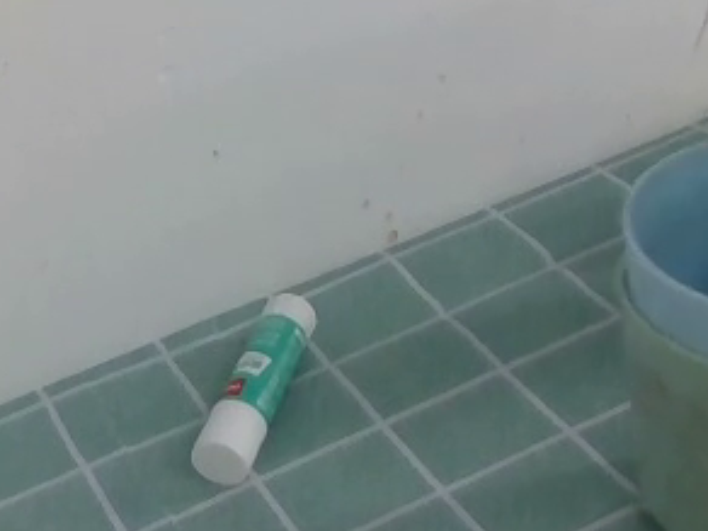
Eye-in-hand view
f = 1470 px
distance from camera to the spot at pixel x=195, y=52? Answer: Around 51.1 centimeters
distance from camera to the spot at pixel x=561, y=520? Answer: Around 45.9 centimeters
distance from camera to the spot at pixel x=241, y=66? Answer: Around 52.2 centimeters
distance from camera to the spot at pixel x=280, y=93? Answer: Around 53.5 centimeters
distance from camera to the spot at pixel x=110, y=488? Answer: Around 50.3 centimeters
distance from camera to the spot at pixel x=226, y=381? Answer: Around 54.4 centimeters
